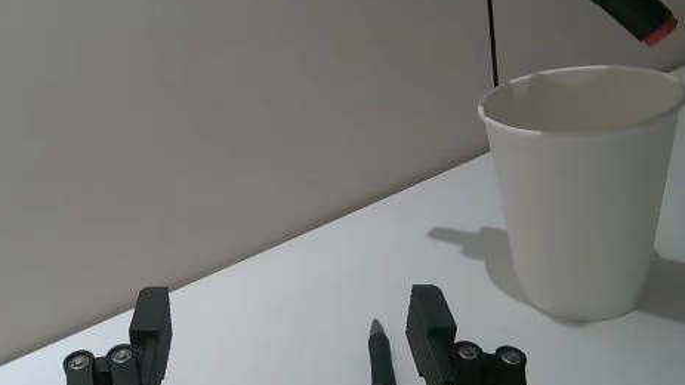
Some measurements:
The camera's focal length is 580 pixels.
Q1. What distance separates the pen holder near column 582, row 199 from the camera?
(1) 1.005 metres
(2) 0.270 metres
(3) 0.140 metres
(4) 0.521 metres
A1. (2)

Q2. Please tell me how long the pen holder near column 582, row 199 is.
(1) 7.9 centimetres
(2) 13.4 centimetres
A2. (2)

